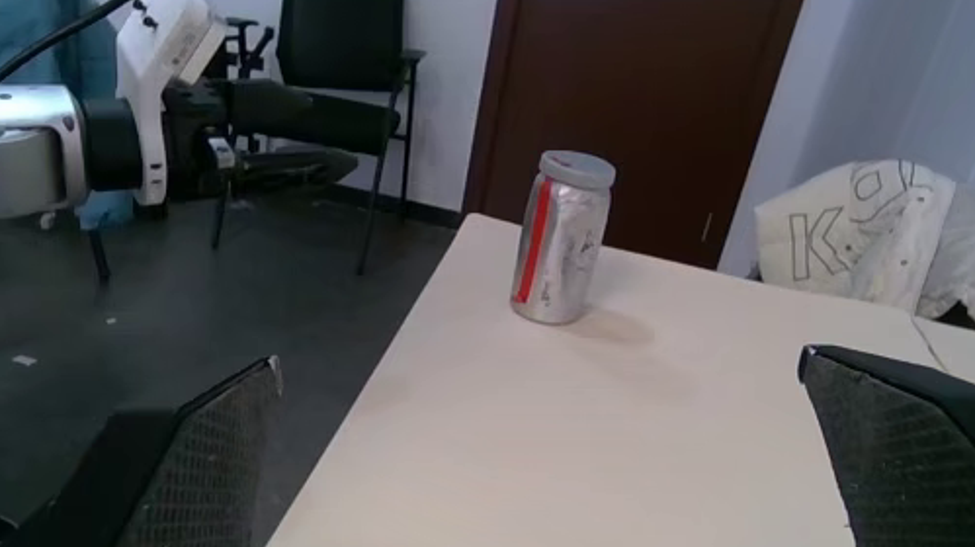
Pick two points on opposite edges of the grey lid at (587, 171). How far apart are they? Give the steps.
Actual span: about 4.8 cm
Endpoints: (542, 160), (614, 178)
Apparent span = sqrt((614 - 542)^2 + (178 - 160)^2) = 74 px
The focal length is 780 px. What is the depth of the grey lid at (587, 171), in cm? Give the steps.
Distance from the camera = focal length * actual span / apparent span = 780 * 4.8 / 74 = 50.6 cm
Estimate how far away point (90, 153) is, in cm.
35.2
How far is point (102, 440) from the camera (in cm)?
7.2
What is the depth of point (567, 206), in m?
0.502
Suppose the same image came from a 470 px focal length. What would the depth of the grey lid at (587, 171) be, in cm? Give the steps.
Distance from the camera = focal length * actual span / apparent span = 470 * 4.8 / 74 = 30.5 cm
